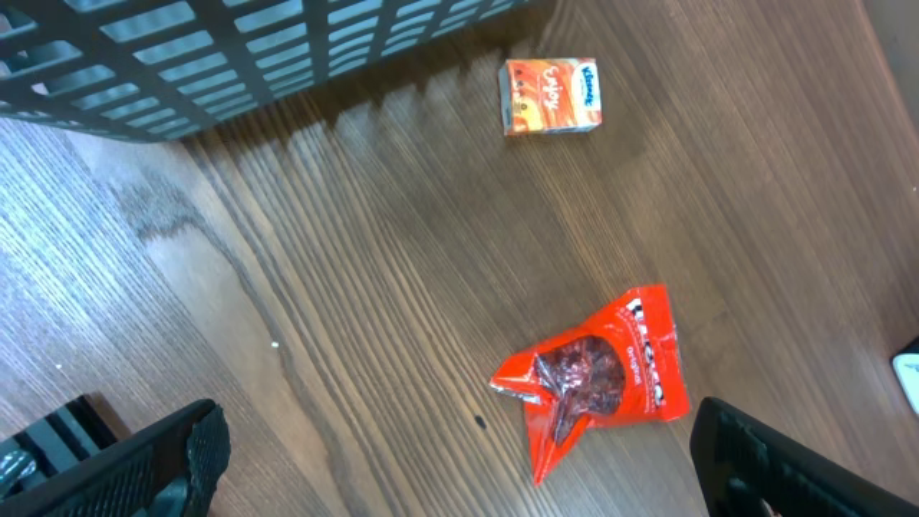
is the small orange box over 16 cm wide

No.

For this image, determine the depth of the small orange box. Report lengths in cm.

Approximately 35 cm.

